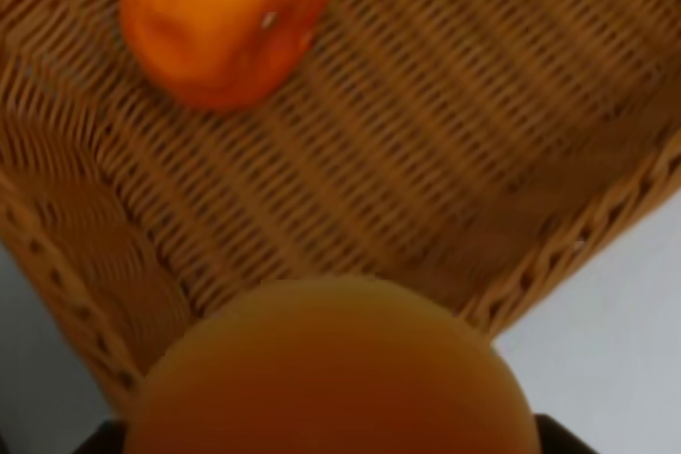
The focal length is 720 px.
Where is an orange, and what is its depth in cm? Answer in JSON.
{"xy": [221, 26], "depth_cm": 23.7}
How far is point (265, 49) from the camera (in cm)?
25.7
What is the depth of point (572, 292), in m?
0.271
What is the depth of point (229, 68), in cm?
24.8
